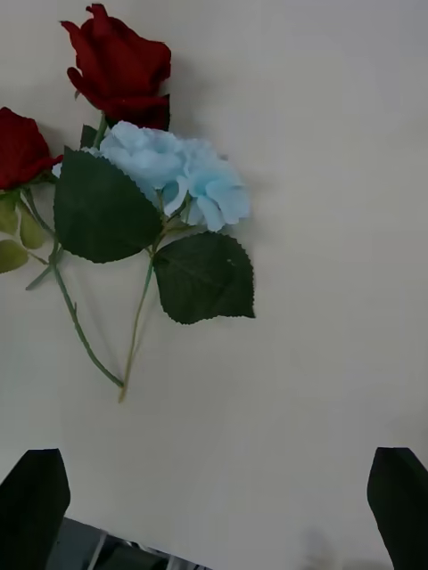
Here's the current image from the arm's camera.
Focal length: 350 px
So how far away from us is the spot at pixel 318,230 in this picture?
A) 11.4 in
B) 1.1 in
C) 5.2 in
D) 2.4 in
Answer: A
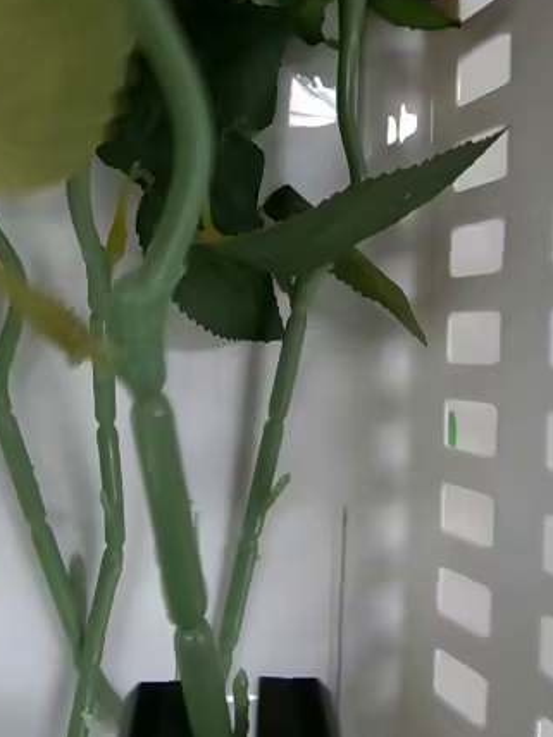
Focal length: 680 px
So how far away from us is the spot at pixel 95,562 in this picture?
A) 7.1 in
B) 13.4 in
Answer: A
